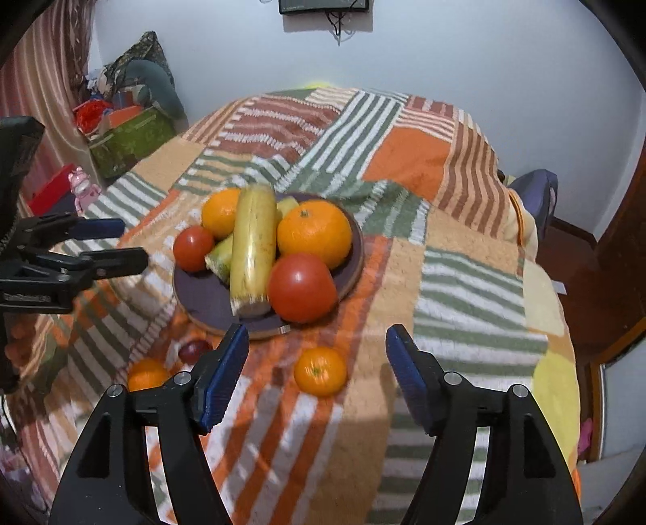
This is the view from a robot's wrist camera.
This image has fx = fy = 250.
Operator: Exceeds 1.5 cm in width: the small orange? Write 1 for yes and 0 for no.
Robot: 1
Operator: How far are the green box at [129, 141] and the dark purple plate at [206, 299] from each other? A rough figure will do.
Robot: 141 cm
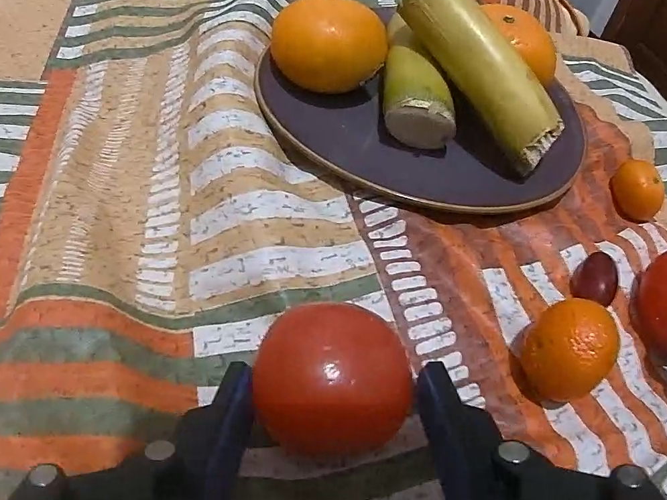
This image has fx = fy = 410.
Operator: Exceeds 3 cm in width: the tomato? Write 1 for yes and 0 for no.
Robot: 1
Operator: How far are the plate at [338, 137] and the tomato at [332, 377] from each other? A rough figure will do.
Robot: 13 cm
